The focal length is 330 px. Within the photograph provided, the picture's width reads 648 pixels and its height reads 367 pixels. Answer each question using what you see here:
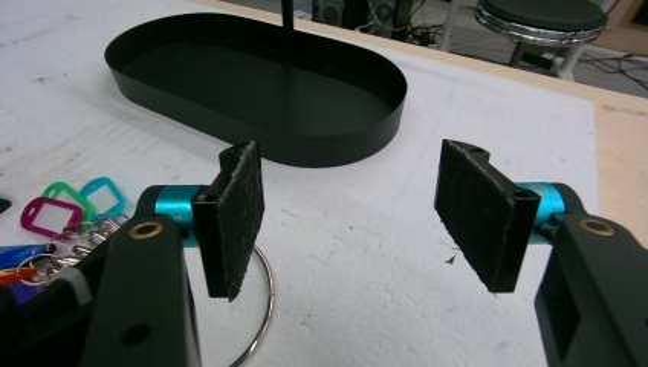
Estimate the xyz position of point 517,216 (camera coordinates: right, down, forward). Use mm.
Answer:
(44, 8, 74)

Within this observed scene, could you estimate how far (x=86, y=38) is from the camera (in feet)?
1.304

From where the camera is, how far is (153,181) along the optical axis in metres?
0.233

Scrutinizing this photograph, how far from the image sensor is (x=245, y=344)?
159mm

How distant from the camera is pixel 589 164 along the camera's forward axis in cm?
25.4

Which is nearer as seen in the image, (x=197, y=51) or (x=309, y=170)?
(x=309, y=170)

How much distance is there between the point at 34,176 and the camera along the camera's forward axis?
0.234 metres

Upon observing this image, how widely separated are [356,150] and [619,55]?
2356 millimetres

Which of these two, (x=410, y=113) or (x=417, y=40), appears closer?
(x=410, y=113)

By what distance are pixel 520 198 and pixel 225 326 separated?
0.146m

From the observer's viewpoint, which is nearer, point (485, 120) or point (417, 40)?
point (485, 120)

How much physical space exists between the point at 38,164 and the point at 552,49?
213.9 cm

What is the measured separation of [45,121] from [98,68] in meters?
0.096

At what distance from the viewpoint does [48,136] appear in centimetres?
26.6

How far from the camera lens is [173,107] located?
27.1cm

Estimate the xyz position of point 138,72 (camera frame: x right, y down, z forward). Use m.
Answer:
(-0.190, -0.113, 0.339)

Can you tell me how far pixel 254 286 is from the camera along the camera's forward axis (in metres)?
0.179

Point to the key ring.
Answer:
[260, 321]
